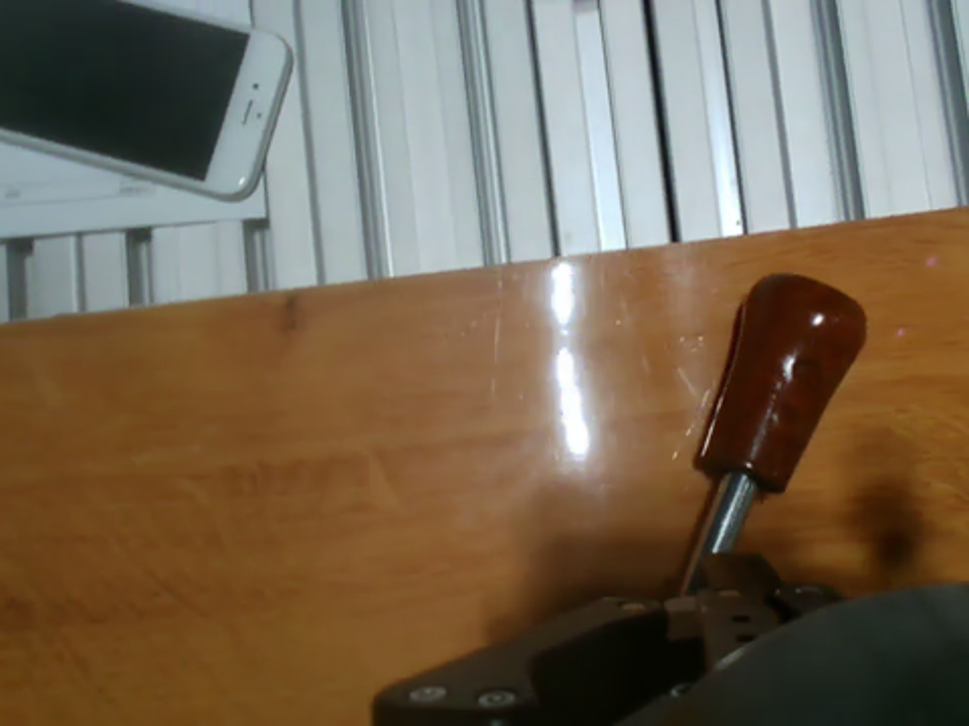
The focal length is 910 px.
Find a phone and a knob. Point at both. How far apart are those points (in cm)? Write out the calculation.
Phone: pixel (103, 85), depth: about 34.9 cm
Knob: pixel (784, 380), depth: about 30.3 cm
Difference in the image plane: about 27.3 cm
Depth difference = 34.9 - 30.3 = 4.6 cm
Straight-line distance = sqrt(difference in the image plane^2 + depth difference^2) = sqrt(27.3^2 + 4.6^2) = 27.7 cm
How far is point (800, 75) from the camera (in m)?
0.358
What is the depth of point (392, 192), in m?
0.353
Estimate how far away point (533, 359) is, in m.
0.344
